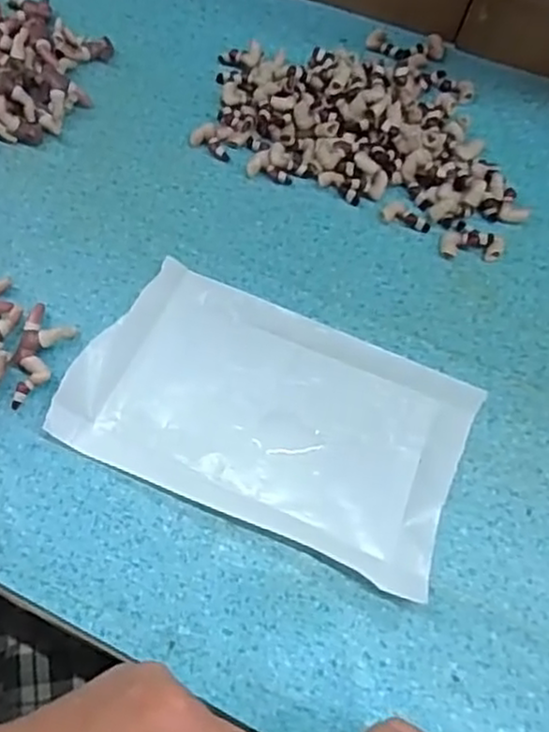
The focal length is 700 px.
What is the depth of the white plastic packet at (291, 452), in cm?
36.9
